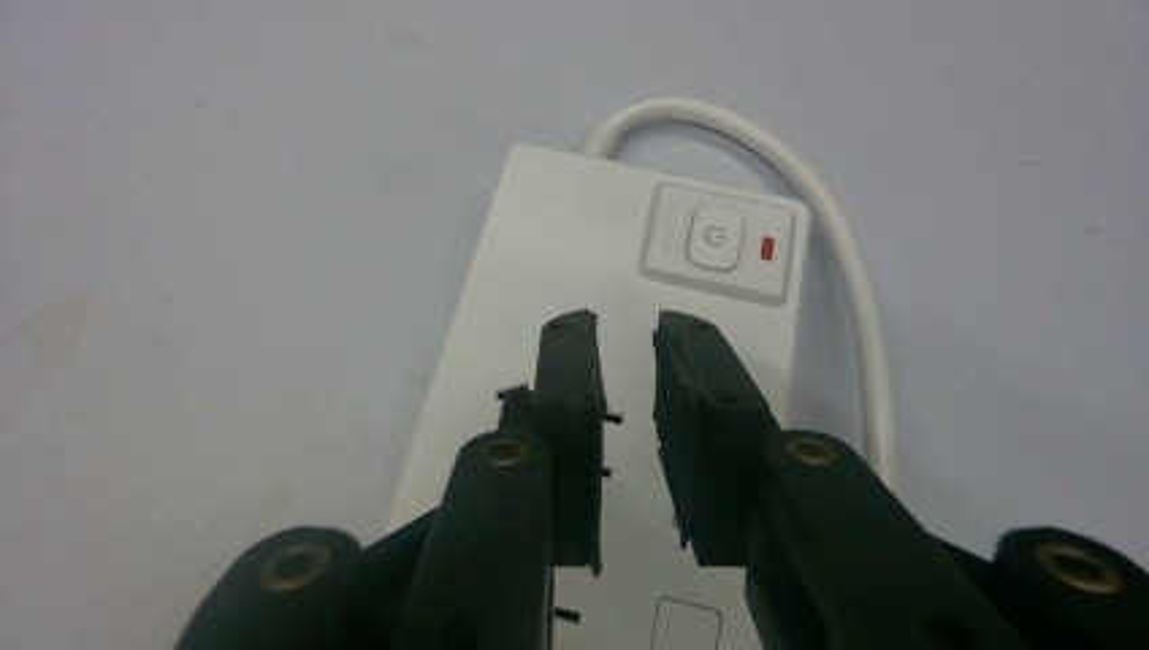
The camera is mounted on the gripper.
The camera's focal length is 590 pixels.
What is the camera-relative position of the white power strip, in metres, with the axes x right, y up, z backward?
0.011, 0.022, -0.153

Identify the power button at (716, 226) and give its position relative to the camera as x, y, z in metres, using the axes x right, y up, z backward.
0.037, 0.025, -0.151

